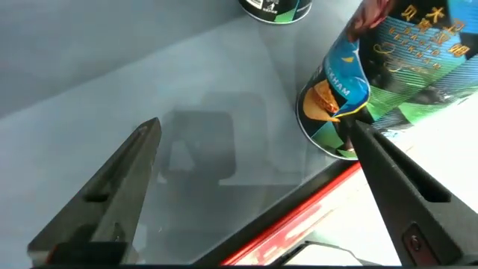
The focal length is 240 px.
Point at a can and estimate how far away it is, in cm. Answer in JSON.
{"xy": [274, 11], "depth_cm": 19.7}
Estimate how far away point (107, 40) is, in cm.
19.0
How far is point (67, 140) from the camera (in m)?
0.16
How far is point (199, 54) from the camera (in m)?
0.19
